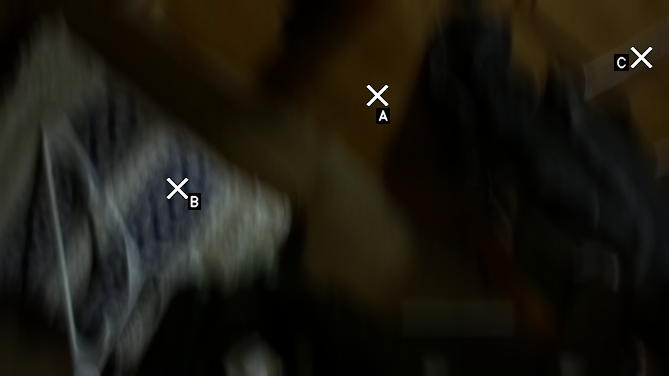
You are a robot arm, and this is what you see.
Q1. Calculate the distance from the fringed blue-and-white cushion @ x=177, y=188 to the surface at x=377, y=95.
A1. 663 millimetres

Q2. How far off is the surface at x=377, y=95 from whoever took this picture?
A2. 1058 millimetres

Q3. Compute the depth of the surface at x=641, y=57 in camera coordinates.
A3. 955 millimetres

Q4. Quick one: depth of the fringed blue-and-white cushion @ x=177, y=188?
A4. 551 millimetres

